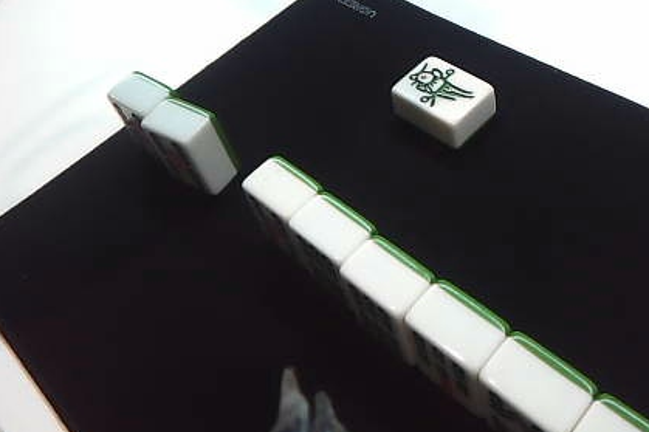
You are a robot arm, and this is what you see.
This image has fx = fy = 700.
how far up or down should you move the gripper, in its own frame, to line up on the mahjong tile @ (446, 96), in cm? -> down by 8.6 centimetres
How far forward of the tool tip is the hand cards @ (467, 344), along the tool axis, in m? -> ~0.104 metres
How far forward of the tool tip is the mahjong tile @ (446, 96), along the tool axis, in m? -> ~0.246 metres
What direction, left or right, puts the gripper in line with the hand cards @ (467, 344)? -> right
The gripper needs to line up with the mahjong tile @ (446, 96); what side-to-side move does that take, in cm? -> right by 4.0 centimetres
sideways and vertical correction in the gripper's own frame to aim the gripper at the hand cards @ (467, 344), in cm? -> right by 3.8 centimetres, down by 10.4 centimetres
